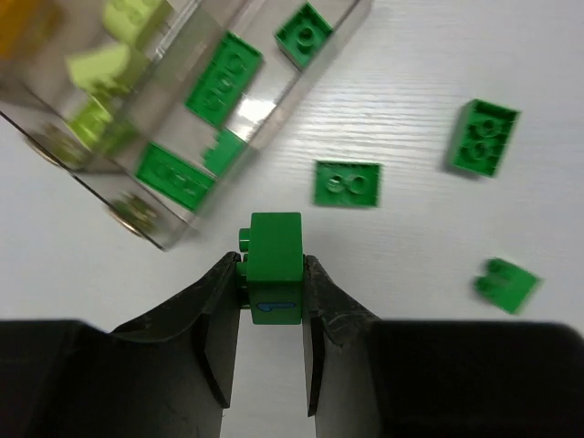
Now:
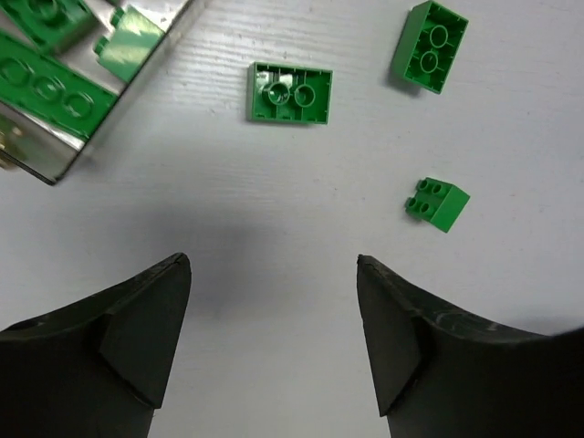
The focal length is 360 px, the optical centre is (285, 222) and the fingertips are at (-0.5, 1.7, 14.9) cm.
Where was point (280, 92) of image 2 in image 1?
[338, 182]
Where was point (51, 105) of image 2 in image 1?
[180, 191]
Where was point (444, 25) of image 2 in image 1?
[495, 117]
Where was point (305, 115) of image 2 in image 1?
[358, 200]
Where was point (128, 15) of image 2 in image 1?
[225, 134]
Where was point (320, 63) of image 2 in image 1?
[378, 156]
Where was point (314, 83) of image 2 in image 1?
[366, 174]
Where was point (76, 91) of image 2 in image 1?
[194, 181]
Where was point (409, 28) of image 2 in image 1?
[460, 122]
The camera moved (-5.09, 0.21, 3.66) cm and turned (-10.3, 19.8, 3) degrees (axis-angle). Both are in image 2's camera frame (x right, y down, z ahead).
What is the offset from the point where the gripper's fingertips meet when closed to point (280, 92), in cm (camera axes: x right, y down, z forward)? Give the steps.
Same point in image 1: (338, 182)
Lens distortion: small
Without the rotation = (338, 182) rotated by (10.3, -19.8, -3) degrees = (207, 113)
Disparity in x = 207 - 280 = -73 px
Pixels from centre = 207 - 285 = -78 px
Depth = (focal length * move right - pixels from centre * move ahead) / disparity = (360 * (-5.09) - (-78) * 3.66) / (-73) = (-1832.4 - (-285.48)) / (-73) = -1546.92 / (-73) = 21.2 cm
Right of the camera = (x - centre x) * depth / focal length = (280 - 285) * 21.2 / 360 = -0.3 cm
Down from the camera = (y - centre y) * depth / focal length = (92 - 222) * 21.2 / 360 = -7.7 cm
From the fingertips = (right, down, depth) - fingertips = (-0.3, -7.7, 21.2) - (-0.5, 1.7, 14.9) = (0.2, -9.4, 6.3) cm
Is that point where the fingertips would close? no
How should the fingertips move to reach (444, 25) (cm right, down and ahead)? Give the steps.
Same point in image 1: (495, 117)
Lens distortion: small
Without the rotation = (495, 117) rotated by (10.3, -19.8, -3) degrees = (353, 53)
Disparity in x = 353 - 444 = -91 px
Pixels from centre = 353 - 285 = 68 px
Depth = (focal length * move right - pixels from centre * move ahead) / disparity = (360 * (-5.09) - 68 * 3.66) / (-91) = (-1832.4 - 248.88) / (-91) = -2081.28 / (-91) = 22.9 cm
Right of the camera ≈ 10.3 cm
Down from the camera ≈ -12.8 cm
From the fingertips = (right, down, depth) - fingertips = (10.3, -12.8, 22.9) - (-0.5, 1.7, 14.9) = (10.8, -14.5, 8.0) cm
Is that point where the fingertips would close? no
